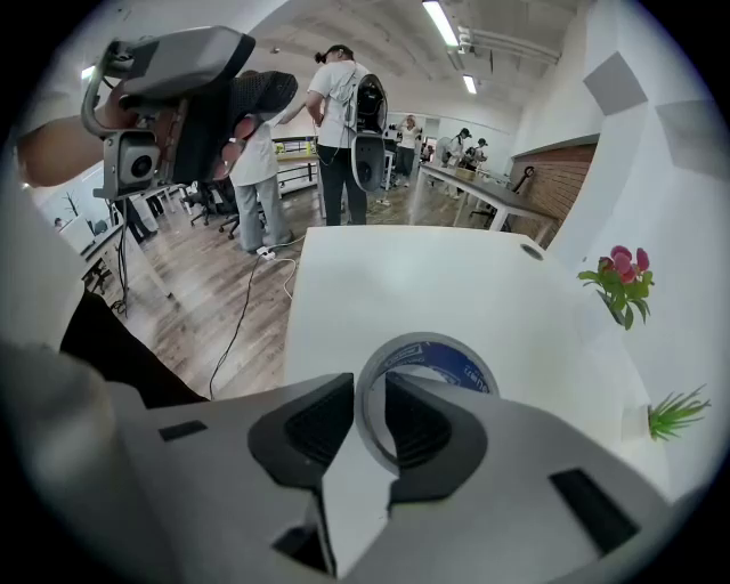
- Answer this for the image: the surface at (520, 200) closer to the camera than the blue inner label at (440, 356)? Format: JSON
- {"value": false}
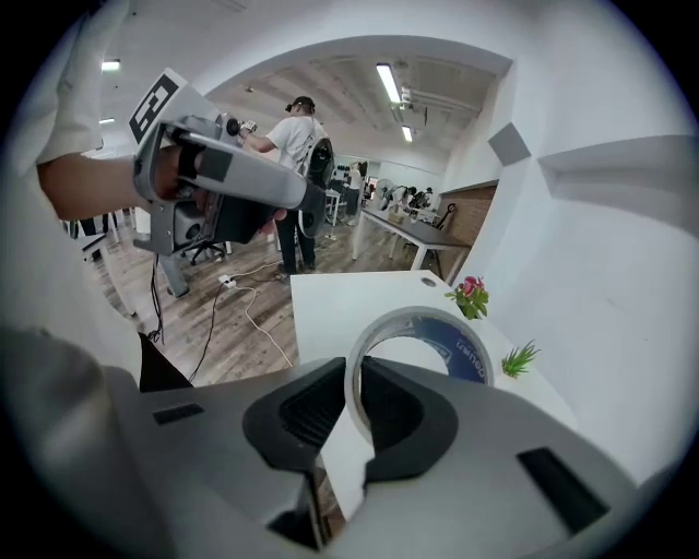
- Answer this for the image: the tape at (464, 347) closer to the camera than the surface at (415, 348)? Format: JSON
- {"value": true}
